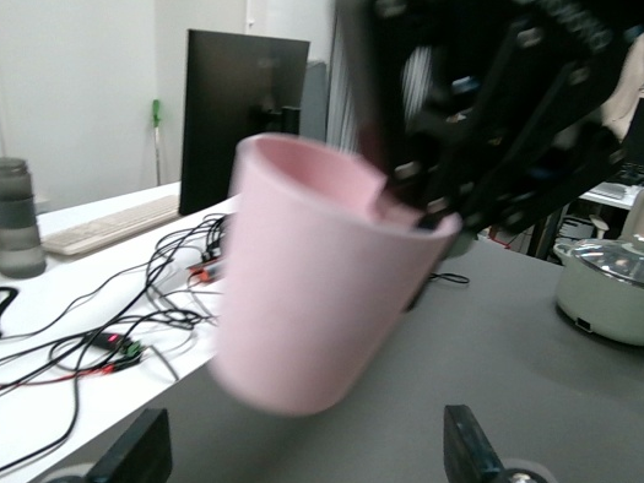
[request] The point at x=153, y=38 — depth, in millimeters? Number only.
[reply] 2495
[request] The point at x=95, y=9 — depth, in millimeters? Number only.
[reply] 2205
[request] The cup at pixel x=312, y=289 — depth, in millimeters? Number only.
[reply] 166
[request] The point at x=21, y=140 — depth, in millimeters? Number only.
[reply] 2083
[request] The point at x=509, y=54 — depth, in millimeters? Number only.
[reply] 160
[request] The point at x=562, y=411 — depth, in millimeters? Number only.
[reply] 694
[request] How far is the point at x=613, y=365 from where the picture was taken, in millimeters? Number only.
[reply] 820
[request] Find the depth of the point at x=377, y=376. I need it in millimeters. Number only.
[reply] 726
